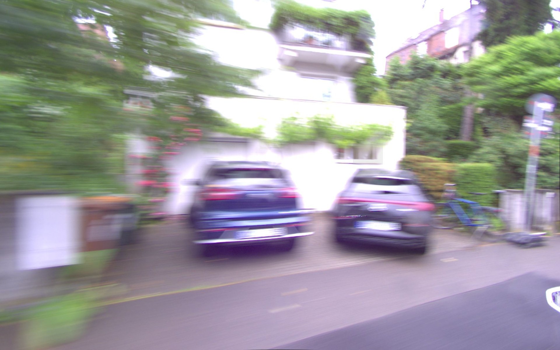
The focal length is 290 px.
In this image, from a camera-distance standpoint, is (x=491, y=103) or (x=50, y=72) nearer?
(x=50, y=72)

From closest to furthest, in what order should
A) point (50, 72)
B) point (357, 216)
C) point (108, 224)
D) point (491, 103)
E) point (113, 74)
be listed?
point (113, 74)
point (50, 72)
point (108, 224)
point (357, 216)
point (491, 103)

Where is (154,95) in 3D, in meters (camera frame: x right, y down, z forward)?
(-1.41, -0.86, 3.17)

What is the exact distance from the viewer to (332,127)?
8.70 meters

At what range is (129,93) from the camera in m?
3.00

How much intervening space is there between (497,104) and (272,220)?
29.4ft

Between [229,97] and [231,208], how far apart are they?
1.49 meters

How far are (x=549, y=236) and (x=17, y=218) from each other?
32.3ft

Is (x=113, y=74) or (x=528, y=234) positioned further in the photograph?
(x=528, y=234)

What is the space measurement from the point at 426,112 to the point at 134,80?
442 inches

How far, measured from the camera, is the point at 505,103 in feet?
29.7

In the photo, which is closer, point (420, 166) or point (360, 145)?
point (420, 166)

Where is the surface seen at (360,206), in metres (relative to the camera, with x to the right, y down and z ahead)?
(1.31, 0.48, 4.81)

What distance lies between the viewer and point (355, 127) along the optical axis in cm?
943

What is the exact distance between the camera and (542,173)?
7508 millimetres

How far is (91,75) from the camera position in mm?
3000

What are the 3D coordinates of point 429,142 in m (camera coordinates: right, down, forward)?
(5.94, -1.34, 11.56)

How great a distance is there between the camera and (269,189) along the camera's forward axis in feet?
14.1

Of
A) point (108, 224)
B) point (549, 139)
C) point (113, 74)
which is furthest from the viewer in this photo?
point (549, 139)

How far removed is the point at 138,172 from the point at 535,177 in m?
10.7

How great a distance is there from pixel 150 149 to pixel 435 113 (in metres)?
12.3

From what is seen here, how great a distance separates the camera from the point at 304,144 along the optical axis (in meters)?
9.32

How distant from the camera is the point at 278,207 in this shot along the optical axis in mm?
4343
